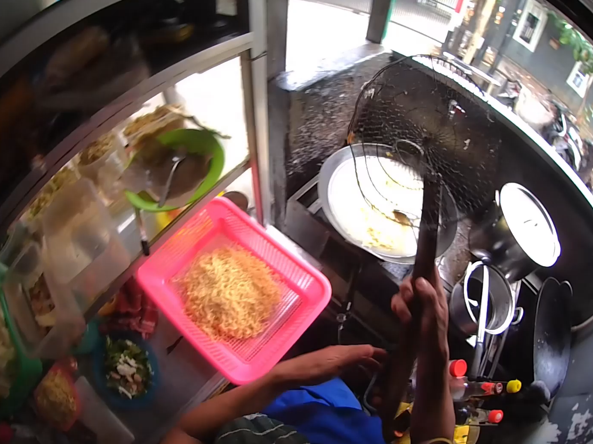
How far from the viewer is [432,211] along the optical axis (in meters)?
0.37

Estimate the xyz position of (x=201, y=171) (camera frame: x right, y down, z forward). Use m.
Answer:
(-0.192, -0.103, 0.503)

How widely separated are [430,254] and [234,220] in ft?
1.54

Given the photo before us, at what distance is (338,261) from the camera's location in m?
0.90

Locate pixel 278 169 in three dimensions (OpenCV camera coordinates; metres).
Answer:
(-0.057, -0.170, 0.840)

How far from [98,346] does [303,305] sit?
578 mm

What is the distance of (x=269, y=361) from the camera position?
486 mm

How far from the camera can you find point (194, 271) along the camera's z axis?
62.4 cm

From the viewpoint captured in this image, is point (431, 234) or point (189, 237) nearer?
point (431, 234)

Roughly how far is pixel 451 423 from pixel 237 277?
55.4cm

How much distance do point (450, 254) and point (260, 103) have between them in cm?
76.5

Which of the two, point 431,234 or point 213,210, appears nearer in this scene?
point 431,234

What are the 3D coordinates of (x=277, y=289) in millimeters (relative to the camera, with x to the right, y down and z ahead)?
(-46, 166, 639)

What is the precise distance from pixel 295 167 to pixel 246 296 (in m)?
0.43

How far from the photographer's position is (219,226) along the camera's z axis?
700 mm

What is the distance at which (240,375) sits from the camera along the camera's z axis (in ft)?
1.50

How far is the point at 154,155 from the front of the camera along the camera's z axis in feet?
1.59

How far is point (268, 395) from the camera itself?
1.022 ft

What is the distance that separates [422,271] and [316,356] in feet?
0.65

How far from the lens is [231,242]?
2.309 feet
